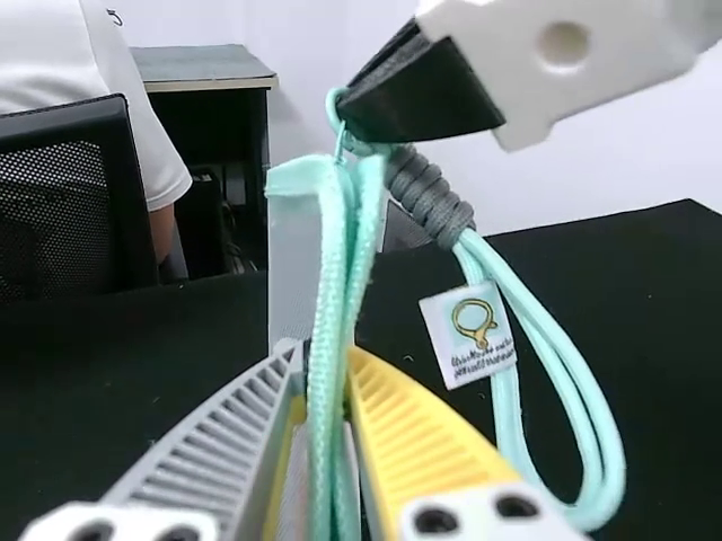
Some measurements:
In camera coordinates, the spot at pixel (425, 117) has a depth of thirteen centimetres.
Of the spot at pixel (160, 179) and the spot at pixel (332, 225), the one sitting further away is the spot at pixel (160, 179).
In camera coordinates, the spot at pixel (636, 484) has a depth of thirty-three centimetres.
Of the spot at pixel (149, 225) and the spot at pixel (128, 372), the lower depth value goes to the spot at pixel (128, 372).
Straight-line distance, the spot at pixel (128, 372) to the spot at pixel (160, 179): thirty-two centimetres.
